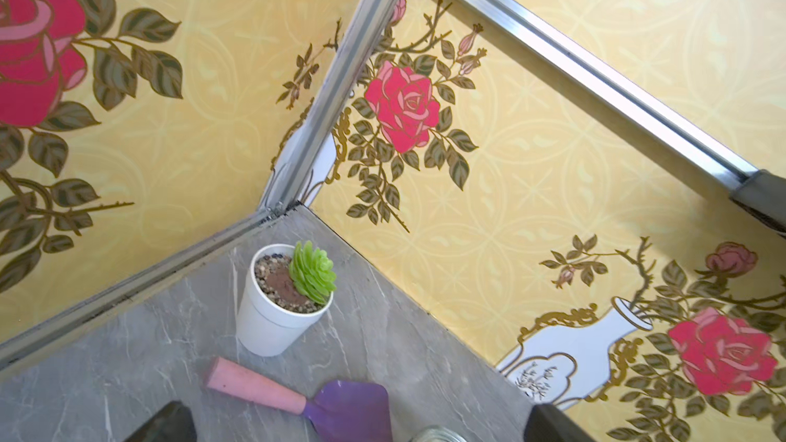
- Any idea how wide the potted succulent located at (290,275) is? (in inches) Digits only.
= 3.5
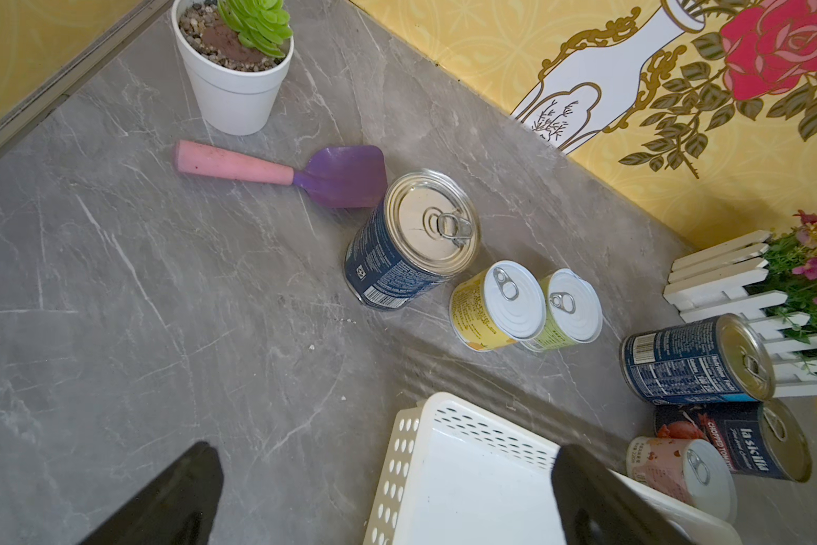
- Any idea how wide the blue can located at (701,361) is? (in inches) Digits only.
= 3.3
